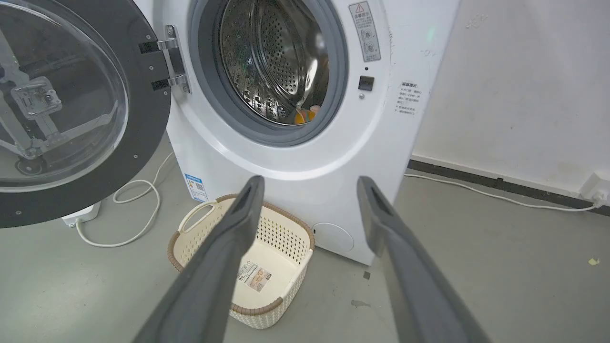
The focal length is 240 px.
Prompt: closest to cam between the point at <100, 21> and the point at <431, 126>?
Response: The nearer one is the point at <100, 21>.

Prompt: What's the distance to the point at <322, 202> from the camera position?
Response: I'd estimate 21.6 in.

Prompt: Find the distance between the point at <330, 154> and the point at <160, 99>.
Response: Estimated: 15.4 in.

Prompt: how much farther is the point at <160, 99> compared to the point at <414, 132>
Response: It's 5.1 in farther away.

